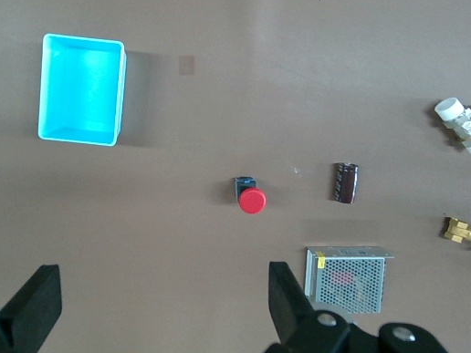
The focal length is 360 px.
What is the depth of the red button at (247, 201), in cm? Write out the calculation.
Physical size ≈ 3.9 cm
Edge pixels: (238, 201), (266, 201)
Apparent size = 266 − 238 = 28 px
Distance = focal length × physical size ÷ apparent size = 360 × 3.9 ÷ 28 = 50.1 cm
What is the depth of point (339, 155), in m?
0.574
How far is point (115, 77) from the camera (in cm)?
54.8
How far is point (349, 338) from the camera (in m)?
0.098
